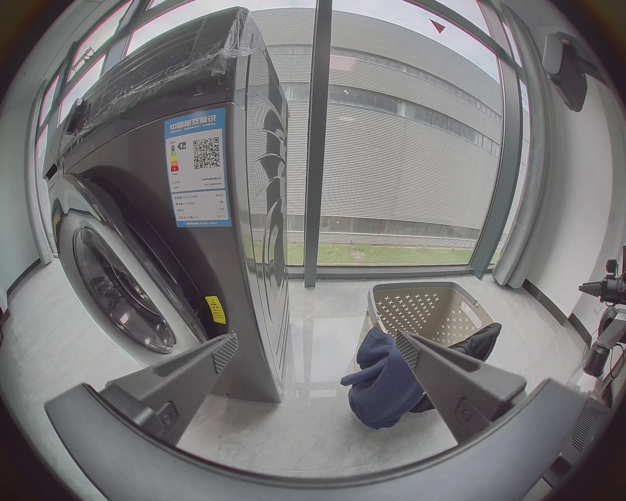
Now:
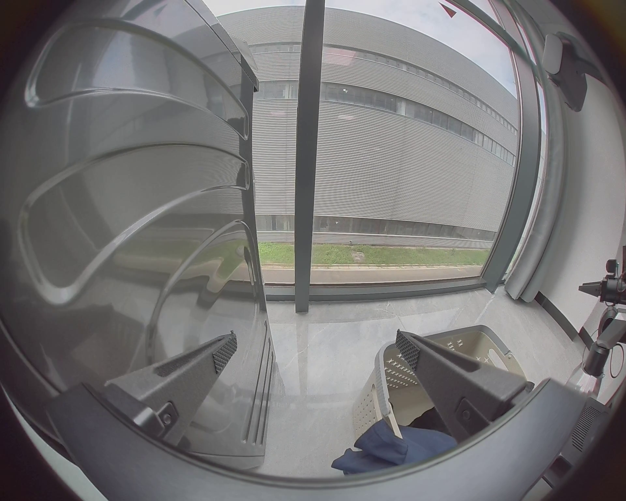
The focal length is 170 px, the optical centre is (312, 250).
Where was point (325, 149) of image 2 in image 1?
[328, 150]
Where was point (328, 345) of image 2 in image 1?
[332, 311]
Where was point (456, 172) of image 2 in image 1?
[439, 171]
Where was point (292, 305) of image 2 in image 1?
[302, 282]
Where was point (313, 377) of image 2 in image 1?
[321, 334]
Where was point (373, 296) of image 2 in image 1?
[369, 276]
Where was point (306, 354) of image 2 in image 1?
[315, 317]
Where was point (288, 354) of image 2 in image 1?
[299, 317]
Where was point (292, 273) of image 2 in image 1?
[302, 255]
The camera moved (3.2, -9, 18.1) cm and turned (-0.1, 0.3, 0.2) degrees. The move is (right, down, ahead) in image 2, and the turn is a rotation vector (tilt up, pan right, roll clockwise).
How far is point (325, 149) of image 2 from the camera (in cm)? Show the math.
In image 1: (328, 150)
Lens distortion: too large to triangulate
Estimated depth ≈ 63.7 cm
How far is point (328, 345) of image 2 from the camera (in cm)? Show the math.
In image 1: (332, 311)
Lens distortion: too large to triangulate
Estimated depth ≈ 66.0 cm
